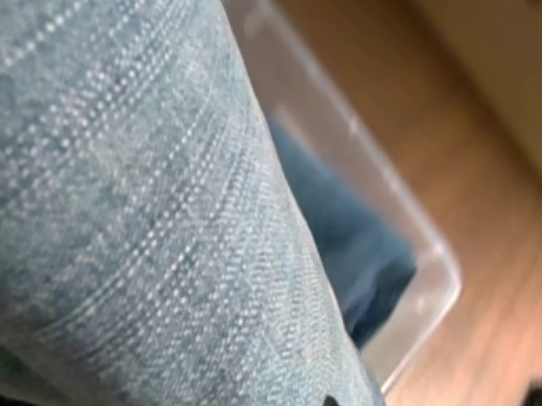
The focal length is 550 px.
* **distance camera to pixel (539, 378):** 60.0 cm.
* **nearest pick (pixel (114, 291), pixel (526, 348)):** Pixel (114, 291).
* **sensor-to-pixel (485, 30) distance:** 81.7 cm.
* **pixel (208, 375) depth value:** 6.6 cm.
* **pixel (414, 116) distance to camera:** 69.0 cm.
* **pixel (447, 35) depth:** 85.0 cm.
